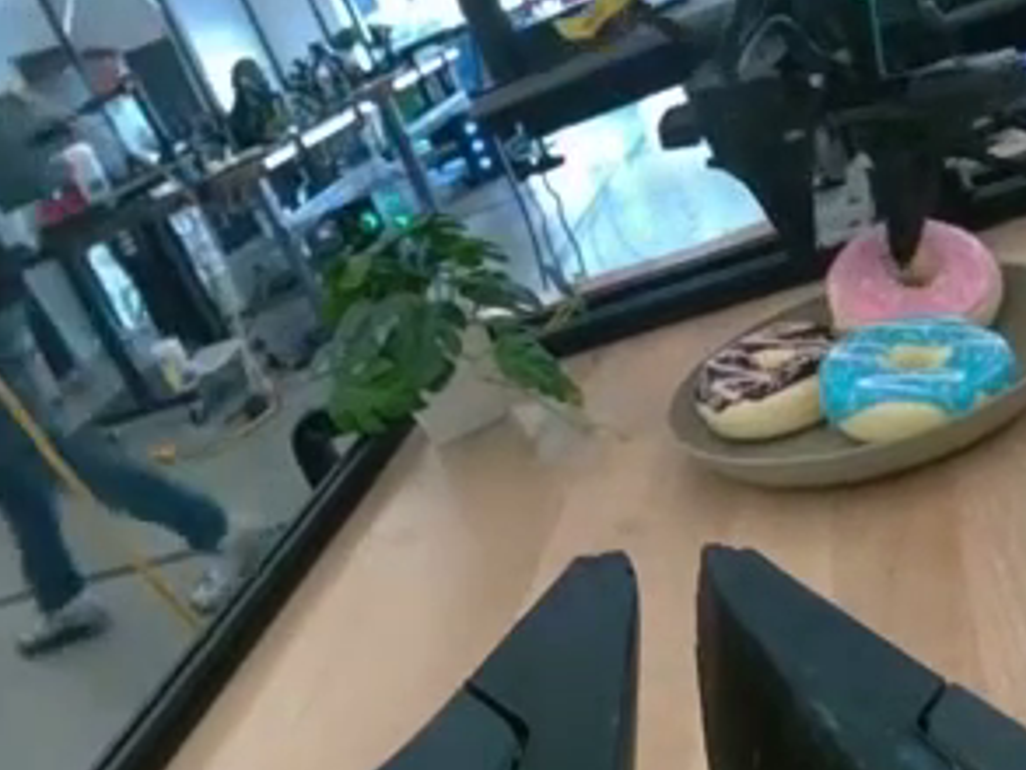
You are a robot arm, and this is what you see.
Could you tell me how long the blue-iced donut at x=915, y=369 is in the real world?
7.9 cm

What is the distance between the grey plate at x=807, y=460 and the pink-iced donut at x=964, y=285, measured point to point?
13.2 cm

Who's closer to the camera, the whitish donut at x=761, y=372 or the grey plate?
the grey plate

